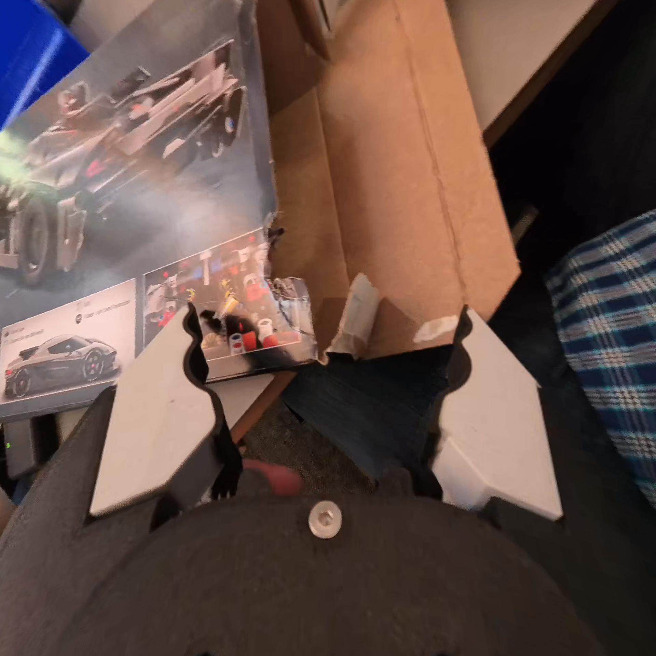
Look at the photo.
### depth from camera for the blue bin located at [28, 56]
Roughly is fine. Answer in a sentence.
Along the camera's viewing axis, the blue bin located at [28, 56] is 41 cm out.

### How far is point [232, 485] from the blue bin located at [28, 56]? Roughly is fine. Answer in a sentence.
The actual distance between point [232, 485] and the blue bin located at [28, 56] is close to 69 cm.

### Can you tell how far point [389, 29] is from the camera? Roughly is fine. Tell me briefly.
The image puts point [389, 29] at a depth of 20 cm.

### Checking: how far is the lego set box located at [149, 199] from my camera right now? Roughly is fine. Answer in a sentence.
From the viewpoint of this photo, the lego set box located at [149, 199] is 17 cm away.

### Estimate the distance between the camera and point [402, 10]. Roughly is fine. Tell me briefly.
The distance from the camera to point [402, 10] is 19 cm.

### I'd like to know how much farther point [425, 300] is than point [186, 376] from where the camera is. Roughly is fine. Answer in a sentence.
How much farther point [425, 300] is than point [186, 376] from the camera: 8 cm.

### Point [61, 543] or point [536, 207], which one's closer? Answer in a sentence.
Between point [536, 207] and point [61, 543], the one that comes first in depth is point [61, 543].

